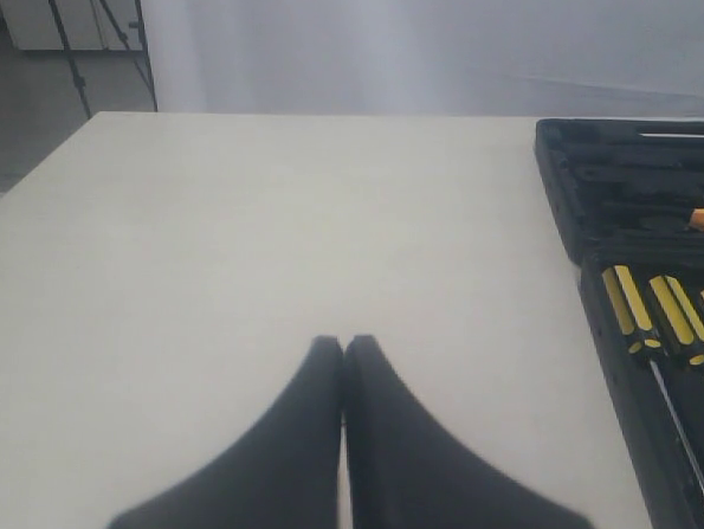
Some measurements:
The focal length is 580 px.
> The spot at (562, 463) is how far from the camera? No need to be exact.
30 centimetres
> Find the depth of the spot at (172, 292). No need to be exact.
42 centimetres
> Can you estimate how far the spot at (298, 450) is from the spot at (439, 176)? No need to be exact.
49 centimetres
> How much farther into the scene does the spot at (395, 133) lie than the spot at (439, 176)? No need to be exact.
8 centimetres
> Ranking the spot at (298, 450) and the spot at (155, 143) by distance from the camera, which comes out farther?
the spot at (155, 143)
> Estimate the distance from the camera to the spot at (703, 167). No need to be exact.
51 centimetres
> What distance separates the spot at (172, 292) from the spot at (395, 133)? No need to be exact.
32 centimetres
